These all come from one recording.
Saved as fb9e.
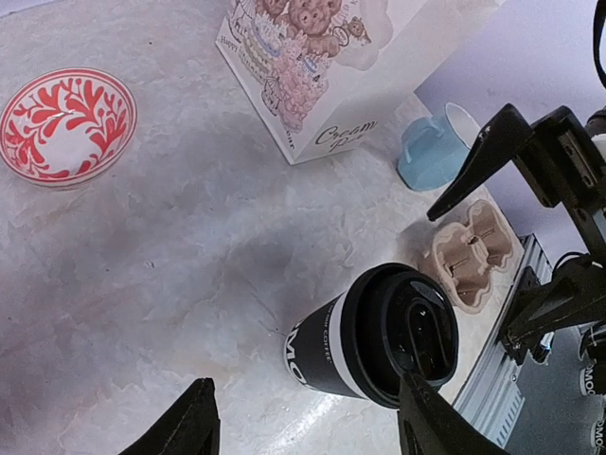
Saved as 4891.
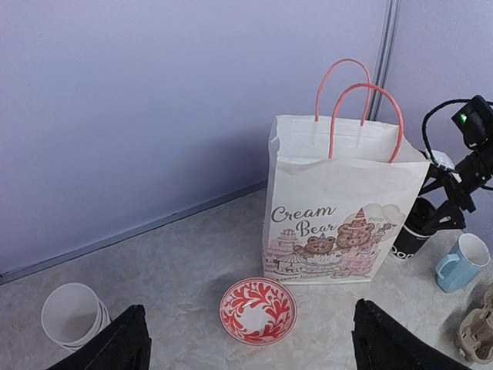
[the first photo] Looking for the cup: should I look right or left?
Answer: Right
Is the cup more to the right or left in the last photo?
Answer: Left
